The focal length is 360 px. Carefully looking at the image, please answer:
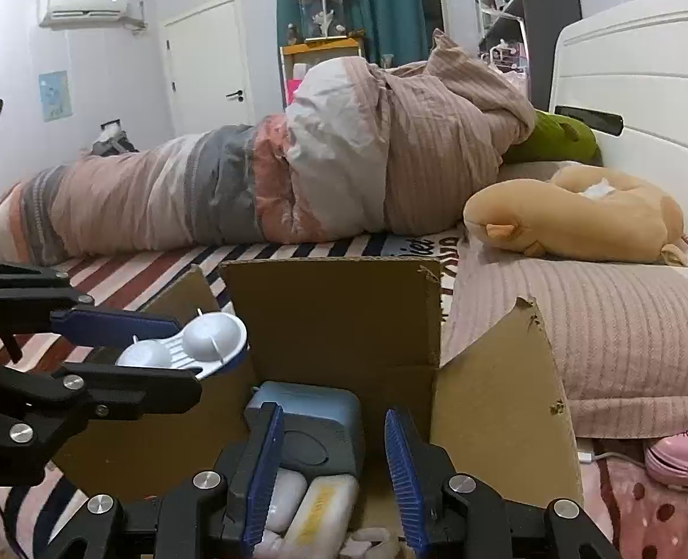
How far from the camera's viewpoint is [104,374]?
9.6 centimetres

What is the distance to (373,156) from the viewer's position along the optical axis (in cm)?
55.1

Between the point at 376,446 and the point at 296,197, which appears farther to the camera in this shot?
the point at 296,197

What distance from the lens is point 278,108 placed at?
2863mm

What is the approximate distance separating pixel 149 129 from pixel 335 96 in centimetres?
308.5

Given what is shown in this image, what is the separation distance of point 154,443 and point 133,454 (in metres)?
0.017

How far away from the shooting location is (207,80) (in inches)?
110.70

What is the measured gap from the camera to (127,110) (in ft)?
8.186

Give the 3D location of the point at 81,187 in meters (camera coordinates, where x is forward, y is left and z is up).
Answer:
(0.658, 0.605, 0.239)

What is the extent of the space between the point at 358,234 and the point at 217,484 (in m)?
0.661

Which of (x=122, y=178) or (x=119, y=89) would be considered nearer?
(x=122, y=178)

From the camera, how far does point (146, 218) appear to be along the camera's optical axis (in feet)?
2.176

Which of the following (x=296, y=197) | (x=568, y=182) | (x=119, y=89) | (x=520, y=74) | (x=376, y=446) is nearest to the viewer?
(x=376, y=446)

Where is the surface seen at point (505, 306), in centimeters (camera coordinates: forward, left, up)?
(30.9, -15.0, -2.2)

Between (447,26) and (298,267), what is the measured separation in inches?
118.21

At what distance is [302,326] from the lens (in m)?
0.212

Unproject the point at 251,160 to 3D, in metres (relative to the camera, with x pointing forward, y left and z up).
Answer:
(0.630, 0.169, 0.226)

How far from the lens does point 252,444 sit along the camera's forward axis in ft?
0.289

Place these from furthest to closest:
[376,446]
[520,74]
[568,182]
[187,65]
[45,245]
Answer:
[187,65] → [520,74] → [45,245] → [568,182] → [376,446]

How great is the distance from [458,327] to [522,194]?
0.634 ft

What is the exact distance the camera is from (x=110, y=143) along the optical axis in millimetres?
2029

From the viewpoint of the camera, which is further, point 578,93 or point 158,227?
point 578,93

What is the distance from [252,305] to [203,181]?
20.39 inches
